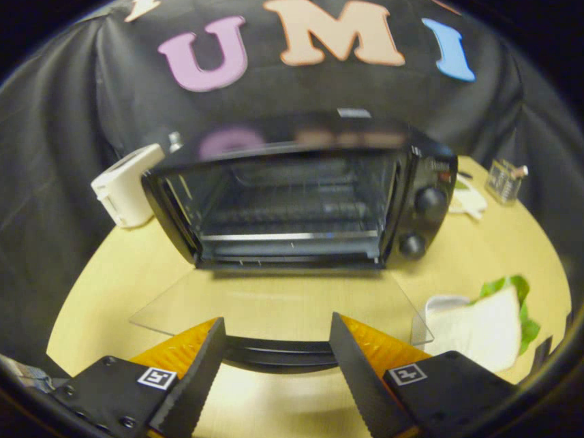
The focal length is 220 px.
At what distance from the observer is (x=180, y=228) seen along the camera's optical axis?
25.5 cm

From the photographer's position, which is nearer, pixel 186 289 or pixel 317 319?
pixel 317 319

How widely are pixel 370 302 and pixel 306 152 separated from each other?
0.218m

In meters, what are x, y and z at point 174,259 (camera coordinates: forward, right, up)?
(0.370, -0.219, -0.084)

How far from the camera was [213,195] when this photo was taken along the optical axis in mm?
330

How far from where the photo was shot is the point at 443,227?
1.148 ft

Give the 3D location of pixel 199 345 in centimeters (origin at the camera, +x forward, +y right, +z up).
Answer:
(9.6, -5.1, -7.9)

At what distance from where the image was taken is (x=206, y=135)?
28.9 centimetres

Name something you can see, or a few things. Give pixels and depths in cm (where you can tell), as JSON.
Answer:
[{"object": "white boxy appliance", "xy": [127, 184], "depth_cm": 42.2}, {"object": "pale wood table", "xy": [112, 287], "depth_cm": 32.0}, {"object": "sandwich", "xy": [484, 324]}, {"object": "wire rack", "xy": [290, 214]}, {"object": "small clear container", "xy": [505, 180]}]

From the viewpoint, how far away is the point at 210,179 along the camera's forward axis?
317 mm

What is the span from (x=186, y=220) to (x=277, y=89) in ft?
1.788

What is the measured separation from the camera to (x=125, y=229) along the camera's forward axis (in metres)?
0.496

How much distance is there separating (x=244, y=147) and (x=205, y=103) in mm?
579

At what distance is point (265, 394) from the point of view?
164mm

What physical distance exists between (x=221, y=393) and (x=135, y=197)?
1.679 feet

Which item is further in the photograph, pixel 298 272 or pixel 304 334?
pixel 298 272

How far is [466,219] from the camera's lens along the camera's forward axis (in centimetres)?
35.6

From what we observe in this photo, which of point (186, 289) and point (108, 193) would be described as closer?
point (186, 289)
